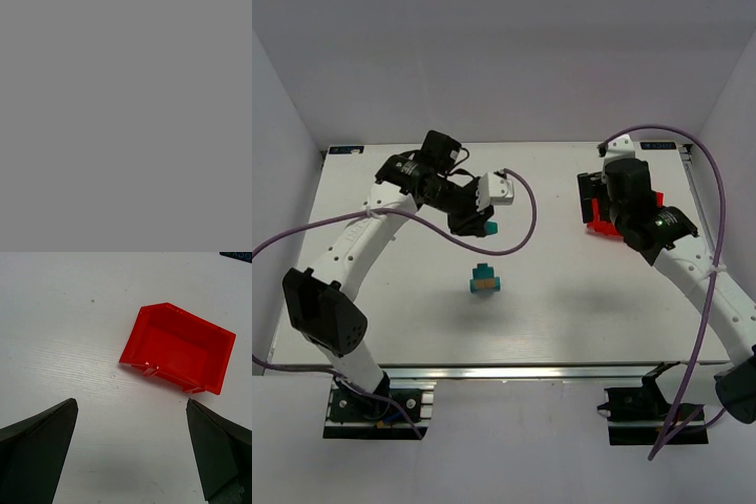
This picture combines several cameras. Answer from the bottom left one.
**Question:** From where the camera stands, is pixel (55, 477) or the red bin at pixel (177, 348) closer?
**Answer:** pixel (55, 477)

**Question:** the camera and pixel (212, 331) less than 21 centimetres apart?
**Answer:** Nope.

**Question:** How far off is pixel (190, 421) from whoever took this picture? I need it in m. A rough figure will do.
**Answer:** 0.14

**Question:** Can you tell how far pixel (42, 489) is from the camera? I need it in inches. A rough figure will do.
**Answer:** 4

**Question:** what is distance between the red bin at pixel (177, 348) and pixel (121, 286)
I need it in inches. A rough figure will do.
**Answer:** 7

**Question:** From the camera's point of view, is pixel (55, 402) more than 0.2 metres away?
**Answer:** Yep.

